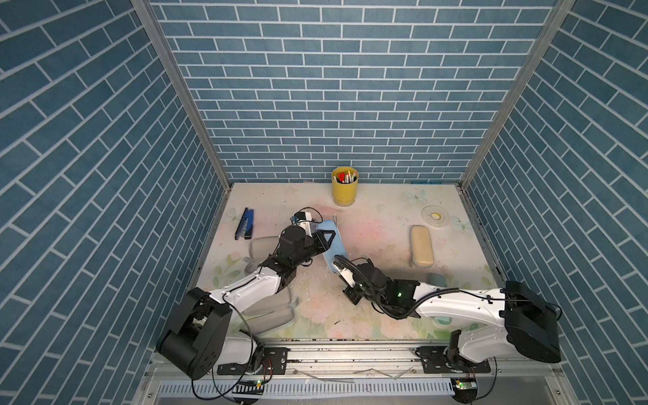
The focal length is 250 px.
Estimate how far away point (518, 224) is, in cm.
90.3
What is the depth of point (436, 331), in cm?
81.7
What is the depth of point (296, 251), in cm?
67.5
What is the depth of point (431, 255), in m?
0.953
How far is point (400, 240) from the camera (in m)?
1.036
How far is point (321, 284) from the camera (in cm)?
91.6
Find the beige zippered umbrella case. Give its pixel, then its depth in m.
(421, 247), 0.973 m
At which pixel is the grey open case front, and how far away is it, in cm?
(276, 313), 83.9 cm
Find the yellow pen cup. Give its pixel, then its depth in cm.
(345, 196), 112.0 cm
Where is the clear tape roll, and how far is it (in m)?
(434, 216), 1.116 m
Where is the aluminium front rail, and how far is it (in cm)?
(371, 369), 74.2 cm
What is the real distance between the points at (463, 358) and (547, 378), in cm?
33.6
